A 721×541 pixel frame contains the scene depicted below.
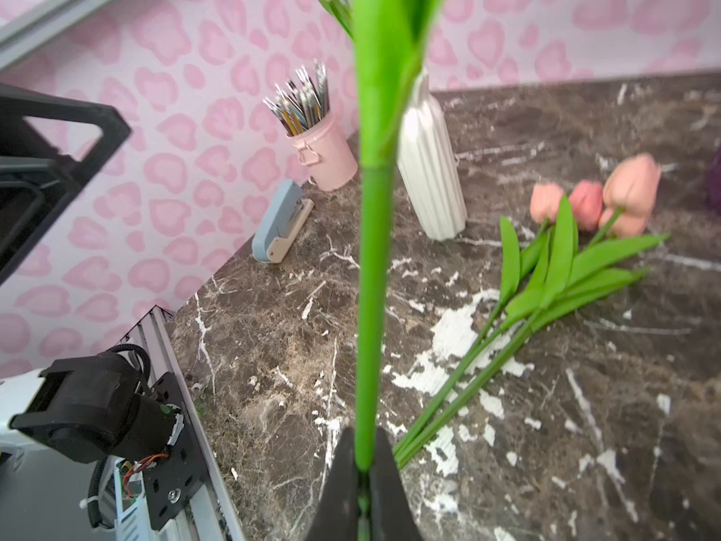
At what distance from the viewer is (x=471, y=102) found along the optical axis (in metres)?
0.57

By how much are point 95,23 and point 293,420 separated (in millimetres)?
615

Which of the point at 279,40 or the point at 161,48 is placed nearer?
the point at 161,48

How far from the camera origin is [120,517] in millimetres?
355

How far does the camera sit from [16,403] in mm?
286

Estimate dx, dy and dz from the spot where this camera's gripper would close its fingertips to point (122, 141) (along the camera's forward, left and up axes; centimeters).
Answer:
(7.9, 13.8, 12.0)

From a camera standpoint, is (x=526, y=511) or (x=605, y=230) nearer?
(x=526, y=511)

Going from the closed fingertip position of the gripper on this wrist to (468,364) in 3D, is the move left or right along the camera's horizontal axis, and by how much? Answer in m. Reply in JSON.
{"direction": "right", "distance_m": 0.099}

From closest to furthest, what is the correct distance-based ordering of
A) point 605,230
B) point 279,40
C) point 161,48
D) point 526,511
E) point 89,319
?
point 526,511, point 605,230, point 161,48, point 89,319, point 279,40

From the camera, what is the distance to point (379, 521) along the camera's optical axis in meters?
0.06

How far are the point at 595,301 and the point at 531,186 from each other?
0.17 m

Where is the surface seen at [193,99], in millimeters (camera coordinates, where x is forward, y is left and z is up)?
(566, 312, 297)

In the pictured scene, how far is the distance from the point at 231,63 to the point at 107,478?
0.66 m

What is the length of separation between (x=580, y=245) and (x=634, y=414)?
153 mm

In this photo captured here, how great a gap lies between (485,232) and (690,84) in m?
0.30

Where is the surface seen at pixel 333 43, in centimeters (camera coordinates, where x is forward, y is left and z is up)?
(69.4, 6.3, 48.5)

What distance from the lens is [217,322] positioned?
506mm

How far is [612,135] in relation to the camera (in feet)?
1.23

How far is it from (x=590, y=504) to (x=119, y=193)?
28.71 inches

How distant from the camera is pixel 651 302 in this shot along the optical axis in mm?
254

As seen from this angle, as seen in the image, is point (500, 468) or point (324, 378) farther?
point (324, 378)

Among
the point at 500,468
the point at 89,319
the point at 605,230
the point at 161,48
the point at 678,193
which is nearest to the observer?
the point at 500,468

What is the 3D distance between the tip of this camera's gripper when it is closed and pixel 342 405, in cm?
24.0

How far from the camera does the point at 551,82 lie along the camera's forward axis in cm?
49.6

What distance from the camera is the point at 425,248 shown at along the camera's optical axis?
15.73 inches

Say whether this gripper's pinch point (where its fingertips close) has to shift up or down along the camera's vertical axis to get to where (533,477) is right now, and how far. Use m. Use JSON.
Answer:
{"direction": "down", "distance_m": 0.090}

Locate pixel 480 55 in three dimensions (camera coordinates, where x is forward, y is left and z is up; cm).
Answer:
(58.2, -23.0, 38.5)
